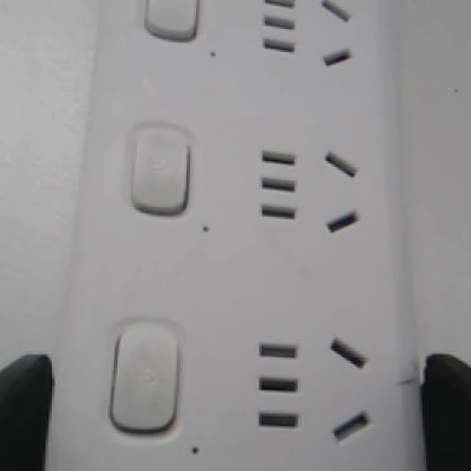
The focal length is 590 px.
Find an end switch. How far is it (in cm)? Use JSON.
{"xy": [145, 377], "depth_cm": 10.8}
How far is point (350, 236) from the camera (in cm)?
12.5
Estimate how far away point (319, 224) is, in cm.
12.5
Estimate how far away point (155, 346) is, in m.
0.110
